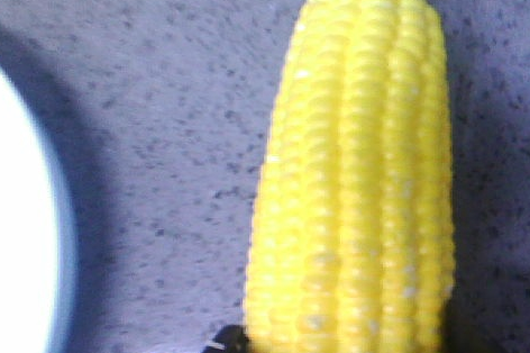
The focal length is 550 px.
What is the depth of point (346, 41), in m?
0.119
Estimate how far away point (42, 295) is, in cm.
16.5
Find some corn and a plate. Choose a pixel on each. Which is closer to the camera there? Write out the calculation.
Corn: pixel (349, 273), depth ≈ 10.2 cm
Plate: pixel (27, 217), depth ≈ 17.8 cm
Depths: 10.2 < 17.8
Closer to the camera: corn
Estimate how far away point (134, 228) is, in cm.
17.8
